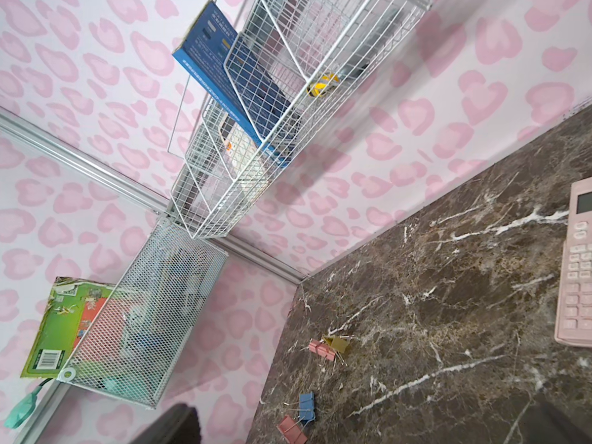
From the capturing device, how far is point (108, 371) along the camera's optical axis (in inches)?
28.73

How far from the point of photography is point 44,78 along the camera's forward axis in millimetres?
771

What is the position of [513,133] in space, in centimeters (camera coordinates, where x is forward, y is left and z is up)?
(46.5, -32.9, 12.5)

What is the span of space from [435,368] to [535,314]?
139 millimetres

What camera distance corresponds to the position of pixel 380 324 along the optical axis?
547mm

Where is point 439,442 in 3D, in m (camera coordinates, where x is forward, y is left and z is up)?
(0.344, -0.157, -0.224)

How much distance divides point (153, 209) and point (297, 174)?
1.420 feet

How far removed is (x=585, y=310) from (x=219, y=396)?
824 millimetres

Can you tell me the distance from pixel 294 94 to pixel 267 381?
65.6 centimetres

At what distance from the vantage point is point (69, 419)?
75.7cm

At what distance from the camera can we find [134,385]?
2.407 feet

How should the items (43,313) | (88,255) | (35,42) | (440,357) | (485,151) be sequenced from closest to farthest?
(440,357) → (485,151) → (35,42) → (43,313) → (88,255)

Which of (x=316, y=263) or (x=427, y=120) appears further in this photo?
(x=316, y=263)

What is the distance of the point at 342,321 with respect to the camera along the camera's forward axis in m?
0.670

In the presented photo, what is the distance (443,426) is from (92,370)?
2.146ft

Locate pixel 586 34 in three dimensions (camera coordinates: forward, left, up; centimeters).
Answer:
(34.6, -33.9, 20.6)

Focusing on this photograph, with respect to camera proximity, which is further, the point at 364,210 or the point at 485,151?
the point at 364,210

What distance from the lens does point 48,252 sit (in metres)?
0.845

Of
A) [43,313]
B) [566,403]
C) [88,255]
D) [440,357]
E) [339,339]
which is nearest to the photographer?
[566,403]

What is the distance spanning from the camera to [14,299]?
79.6 cm

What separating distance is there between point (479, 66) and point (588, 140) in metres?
0.163

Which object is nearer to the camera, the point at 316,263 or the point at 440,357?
the point at 440,357

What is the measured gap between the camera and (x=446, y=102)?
477 mm
